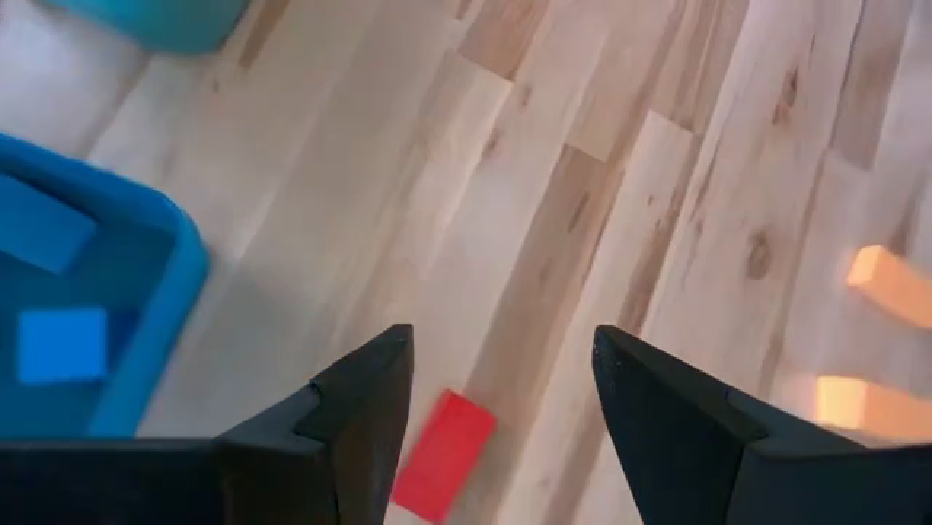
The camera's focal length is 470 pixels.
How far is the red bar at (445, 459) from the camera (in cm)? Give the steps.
Physical size ≈ 3.1 cm
Edges: (417, 444), (471, 473)
Apparent size = sqrt((471 - 417)^2 + (473 - 444)^2) = 61 px
Depth = focal length * physical size / apparent size = 470 * 3.1 / 61 = 23.9 cm
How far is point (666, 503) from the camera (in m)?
0.078
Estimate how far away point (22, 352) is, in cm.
19.0
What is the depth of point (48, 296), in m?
0.220
